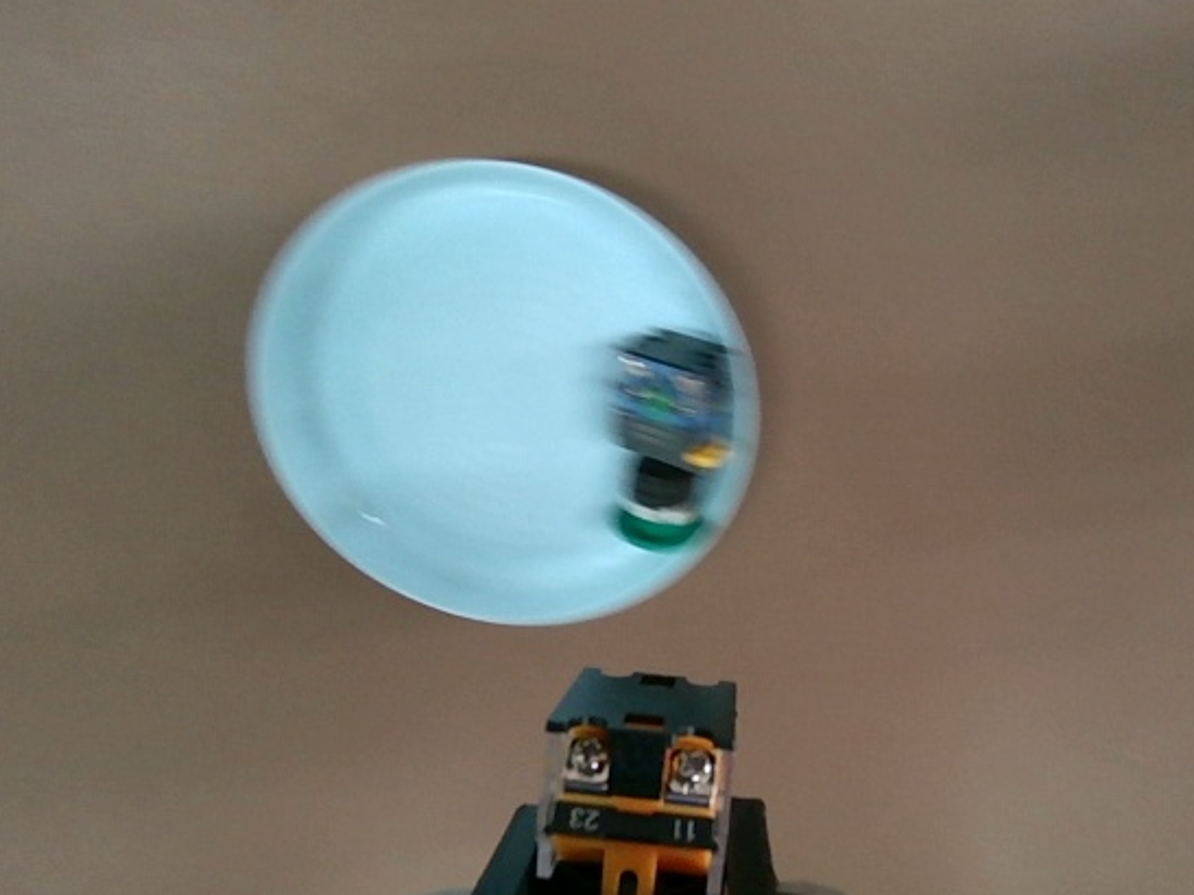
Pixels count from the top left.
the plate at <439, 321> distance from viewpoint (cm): 31.8
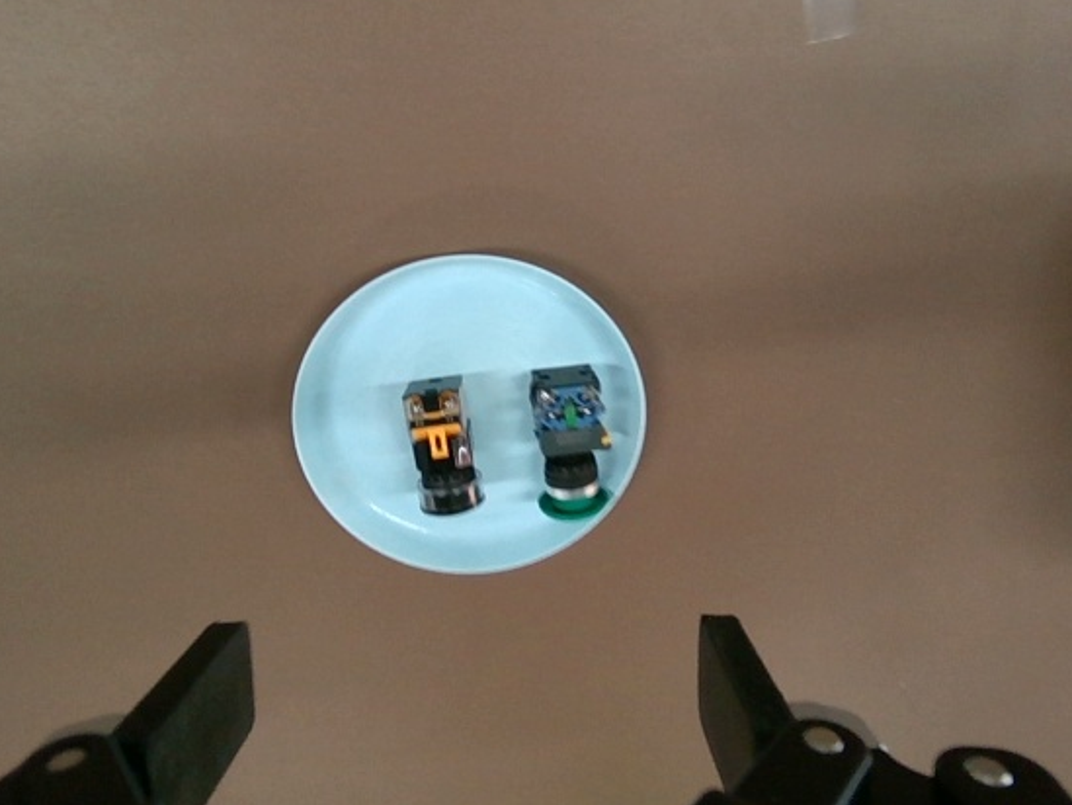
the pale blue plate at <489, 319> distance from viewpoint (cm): 40.0
